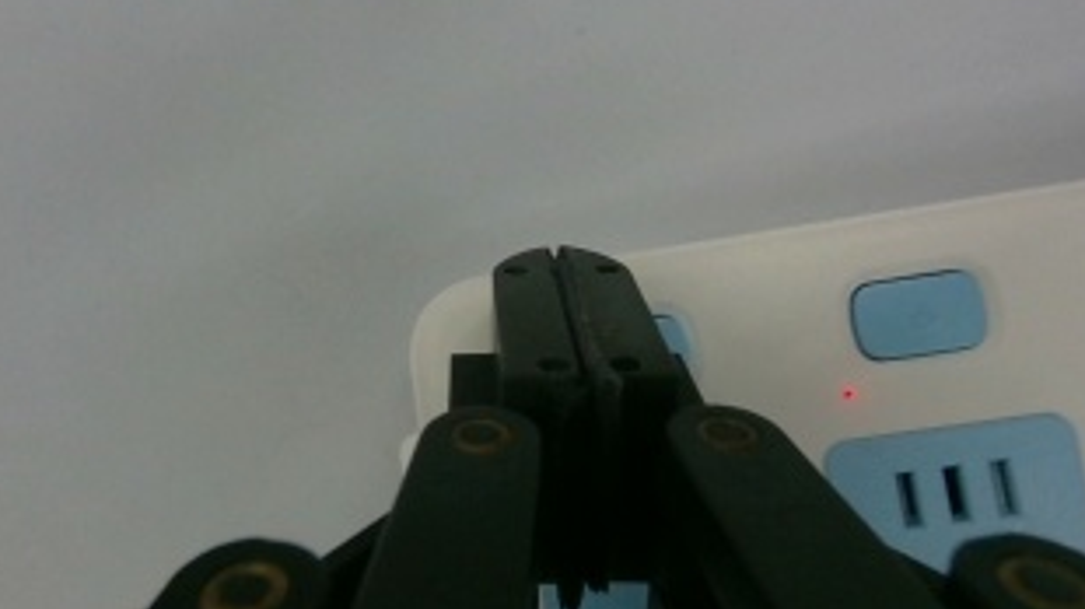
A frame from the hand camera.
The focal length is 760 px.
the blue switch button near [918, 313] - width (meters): 0.011
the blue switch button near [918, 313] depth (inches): 4.2
